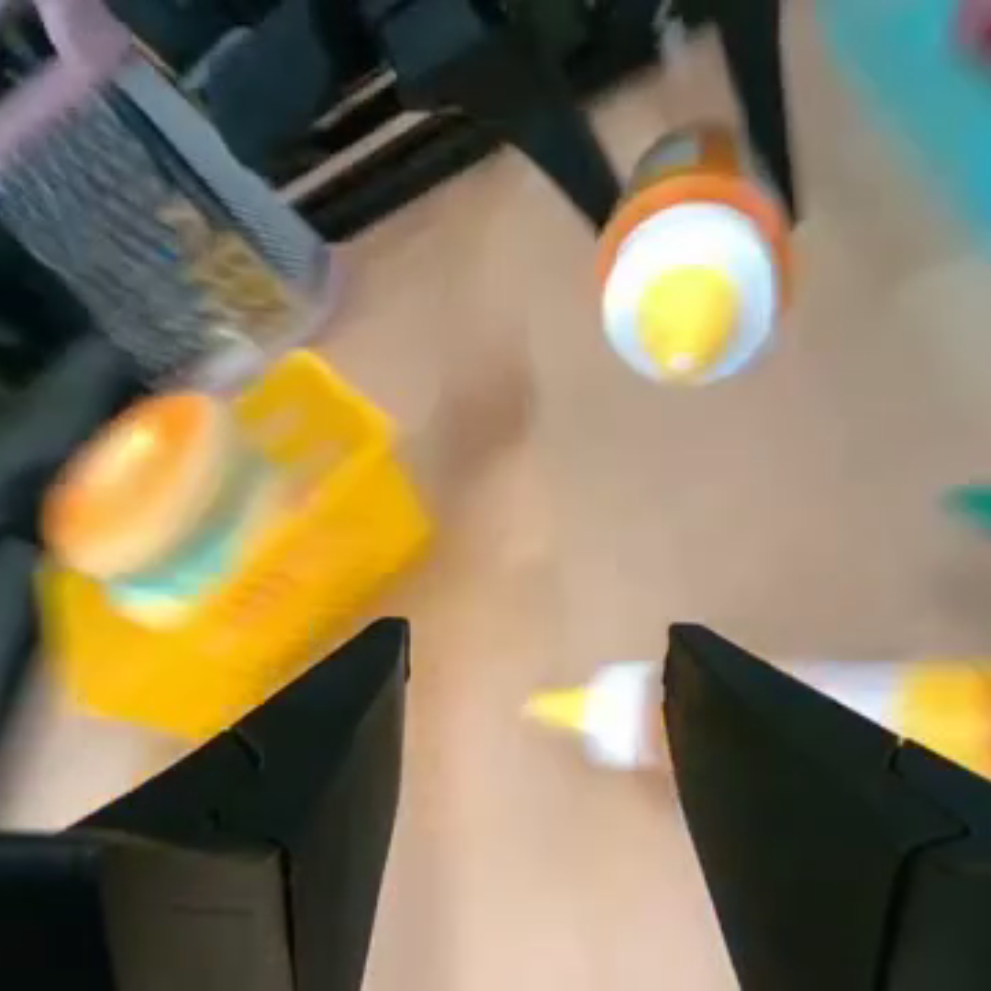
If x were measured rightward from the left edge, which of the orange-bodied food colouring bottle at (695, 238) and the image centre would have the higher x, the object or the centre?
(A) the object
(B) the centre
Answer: A
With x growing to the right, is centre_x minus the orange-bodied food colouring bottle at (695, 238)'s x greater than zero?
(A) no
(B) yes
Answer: A
